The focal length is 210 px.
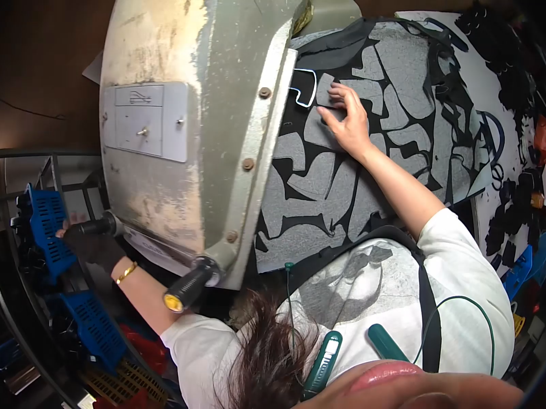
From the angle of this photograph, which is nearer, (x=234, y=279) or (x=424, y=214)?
(x=424, y=214)

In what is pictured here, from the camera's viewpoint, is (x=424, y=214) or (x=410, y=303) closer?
(x=410, y=303)

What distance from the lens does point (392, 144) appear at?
388 mm

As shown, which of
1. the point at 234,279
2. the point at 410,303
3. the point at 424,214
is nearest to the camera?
the point at 410,303

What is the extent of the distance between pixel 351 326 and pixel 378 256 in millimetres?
103

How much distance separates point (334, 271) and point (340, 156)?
0.801 feet

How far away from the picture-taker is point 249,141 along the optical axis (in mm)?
345

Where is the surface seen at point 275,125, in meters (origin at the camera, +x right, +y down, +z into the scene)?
(0.004, -0.145, 0.365)

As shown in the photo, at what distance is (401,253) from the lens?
23.2 centimetres

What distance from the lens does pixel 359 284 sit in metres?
0.223

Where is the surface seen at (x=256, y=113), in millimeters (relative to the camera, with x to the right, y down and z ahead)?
(-27, -156, 336)

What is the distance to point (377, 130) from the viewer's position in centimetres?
38.9

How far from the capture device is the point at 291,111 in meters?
0.406

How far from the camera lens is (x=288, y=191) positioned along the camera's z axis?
436 mm

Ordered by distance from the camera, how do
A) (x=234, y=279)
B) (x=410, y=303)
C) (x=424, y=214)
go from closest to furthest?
(x=410, y=303)
(x=424, y=214)
(x=234, y=279)

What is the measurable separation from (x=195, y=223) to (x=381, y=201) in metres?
0.367

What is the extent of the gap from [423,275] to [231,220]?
0.317 meters

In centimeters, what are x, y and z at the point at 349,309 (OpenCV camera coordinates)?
(8.6, 11.5, 20.1)

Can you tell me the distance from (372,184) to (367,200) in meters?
0.036

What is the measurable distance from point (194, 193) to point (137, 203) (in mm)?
133

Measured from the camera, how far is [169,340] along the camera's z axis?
0.933 ft

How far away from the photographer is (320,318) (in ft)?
0.718
